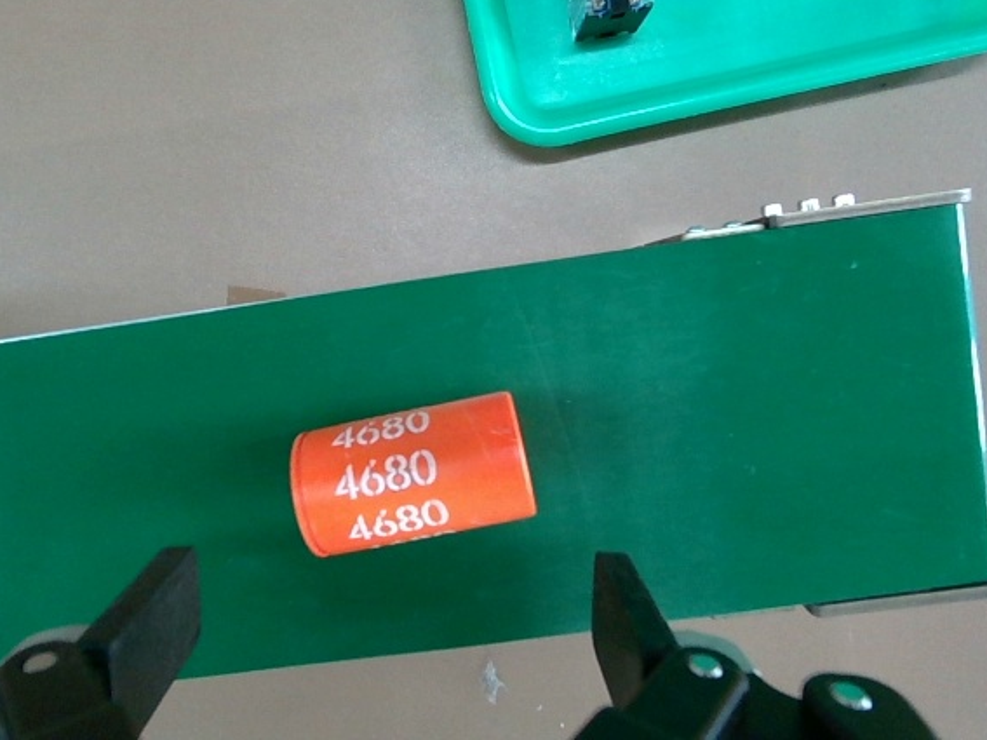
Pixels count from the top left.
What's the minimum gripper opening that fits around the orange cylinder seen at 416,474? 3.8 centimeters
